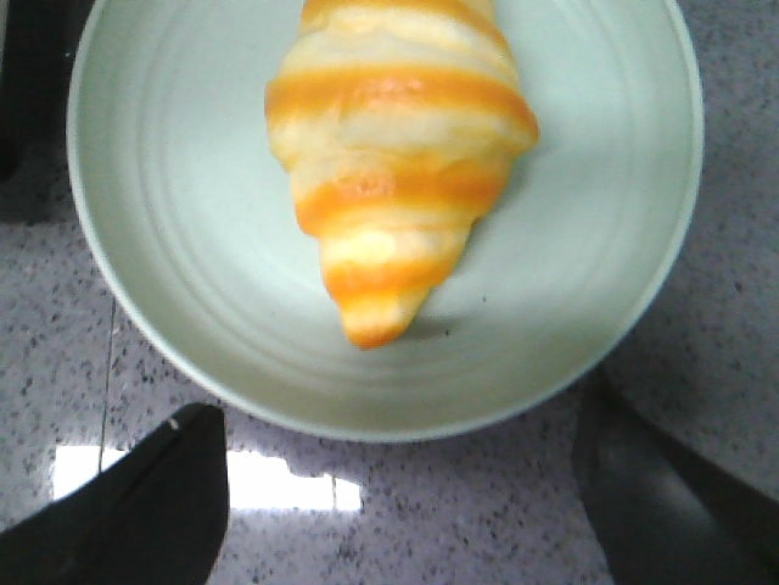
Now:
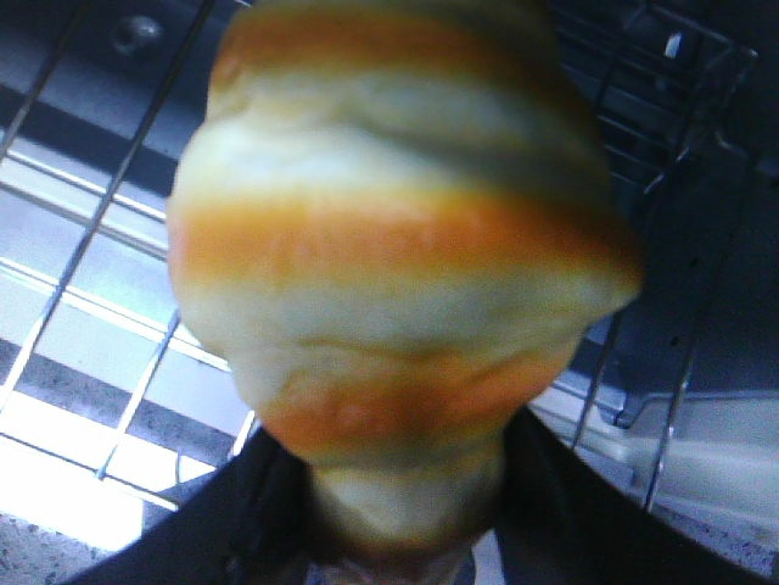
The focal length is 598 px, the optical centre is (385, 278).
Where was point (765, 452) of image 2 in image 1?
out of view
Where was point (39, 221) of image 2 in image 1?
out of view
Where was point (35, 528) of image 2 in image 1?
out of view
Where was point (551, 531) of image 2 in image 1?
on the gripper
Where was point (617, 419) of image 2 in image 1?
out of view
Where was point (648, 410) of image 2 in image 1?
out of view
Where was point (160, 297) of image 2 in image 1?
out of view
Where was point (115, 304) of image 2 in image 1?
out of view
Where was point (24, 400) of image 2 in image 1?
out of view
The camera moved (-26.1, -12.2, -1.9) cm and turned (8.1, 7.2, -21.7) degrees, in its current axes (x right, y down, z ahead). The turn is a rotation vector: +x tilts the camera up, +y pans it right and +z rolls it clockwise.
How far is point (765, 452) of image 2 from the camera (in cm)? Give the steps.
Match in image 1: out of view, so can't triangulate
Depth ≈ 12.6 cm
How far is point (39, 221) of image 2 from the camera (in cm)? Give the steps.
Match in image 1: out of view, so can't triangulate
Depth ≈ 15.8 cm
